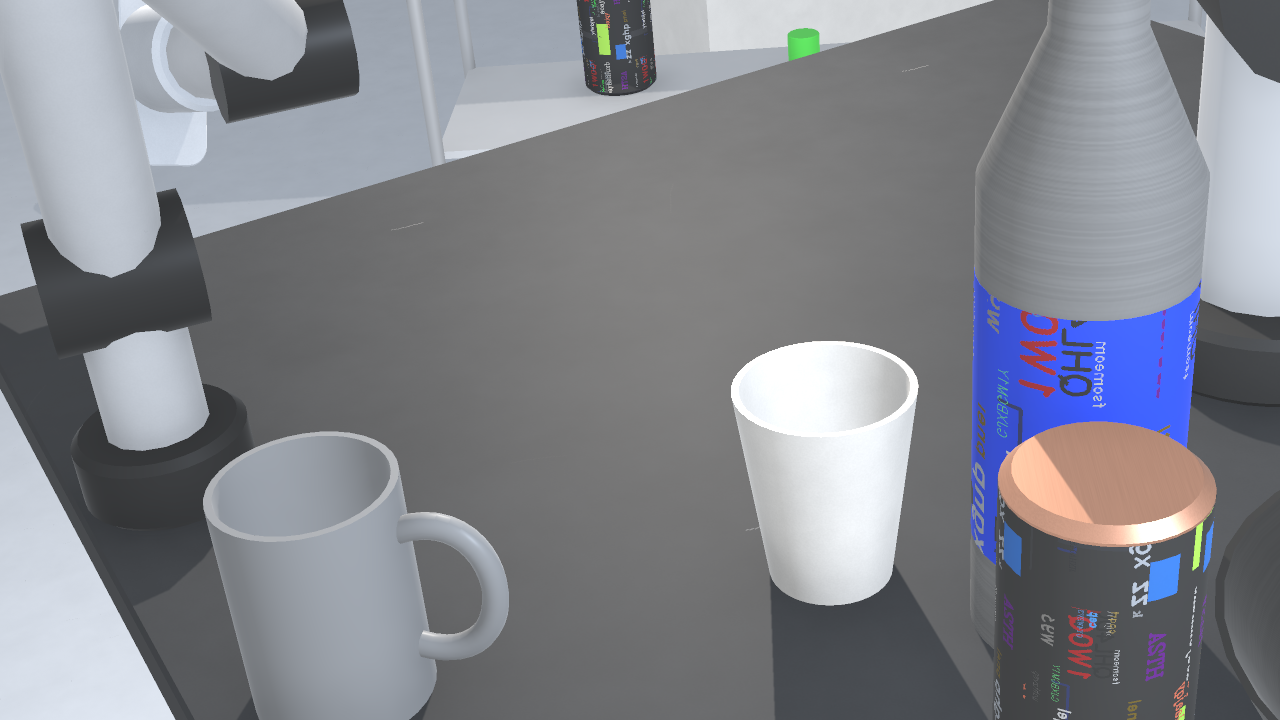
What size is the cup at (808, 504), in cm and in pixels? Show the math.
Real size ≈ 10.4 cm
Endpoints: (795, 598), (831, 341)
Apparent size = √((831 - 795)² + (598 - 341)²) = 260 px
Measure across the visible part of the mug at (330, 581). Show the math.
Real size ≈ 9.6 cm
Endpoints: (229, 608), (487, 541)
Apparent size = √((487 - 229)² + (608 - 541)²) = 267 px
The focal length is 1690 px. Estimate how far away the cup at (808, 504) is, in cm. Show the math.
Distance = focal length · real size / apparent size = 1690 · 10.4 / 260 = 67.6 cm
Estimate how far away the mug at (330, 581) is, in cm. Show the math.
Distance = focal length · real size / apparent size = 1690 · 9.6 / 267 = 60.8 cm
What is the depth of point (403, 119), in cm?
298.0
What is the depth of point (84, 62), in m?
0.636
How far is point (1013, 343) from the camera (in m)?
0.572
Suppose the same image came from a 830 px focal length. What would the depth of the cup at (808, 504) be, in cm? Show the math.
Distance = focal length · real size / apparent size = 830 · 10.4 / 260 = 33.2 cm
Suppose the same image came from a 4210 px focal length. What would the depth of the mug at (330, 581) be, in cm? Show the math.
Distance = focal length · real size / apparent size = 4210 · 9.6 / 267 = 151.4 cm
